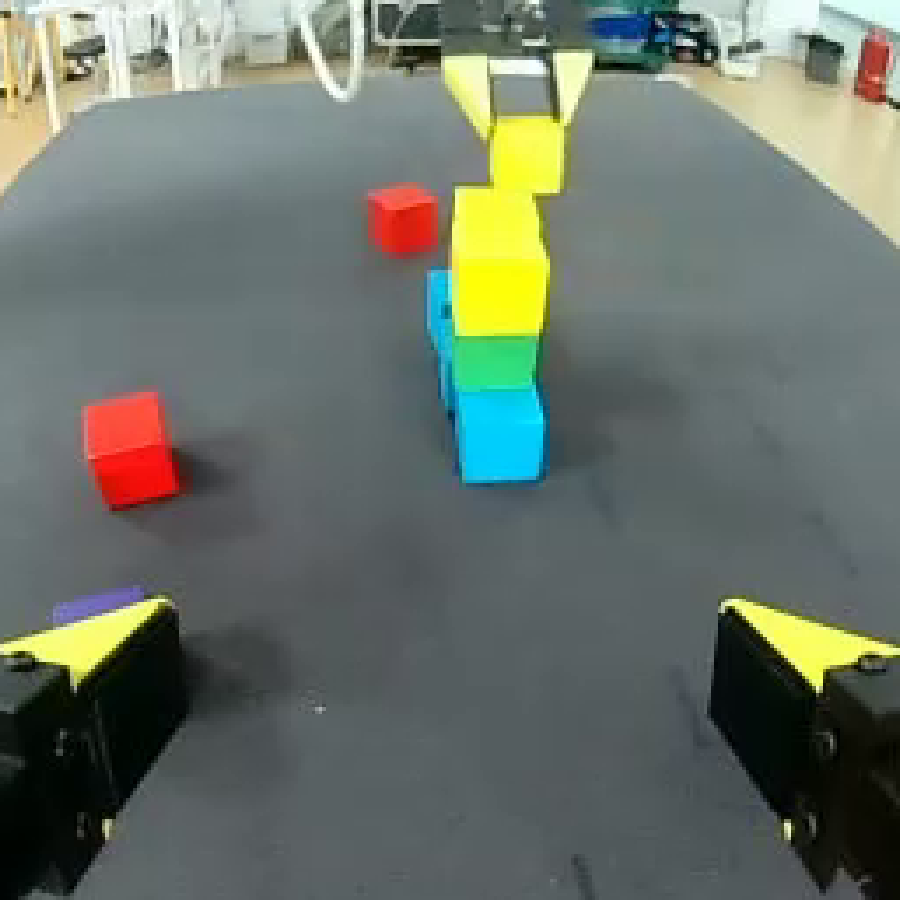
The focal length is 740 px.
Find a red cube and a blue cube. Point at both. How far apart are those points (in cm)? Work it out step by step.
Red cube: at (127, 450), depth ~ 24.6 cm
Blue cube: at (495, 421), depth ~ 27.0 cm
Difference in the image plane ~ 13.3 cm
Depth difference = 27.0 - 24.6 = 2.4 cm
Total distance = sqrt(difference in the image plane**2 + depth difference**2) = sqrt(13.3**2 + 2.4**2) = 13.5 cm
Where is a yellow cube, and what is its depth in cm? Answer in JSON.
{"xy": [527, 141], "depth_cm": 33.0}
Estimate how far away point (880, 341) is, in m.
0.373
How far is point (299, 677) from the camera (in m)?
0.209
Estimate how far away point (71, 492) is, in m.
0.263
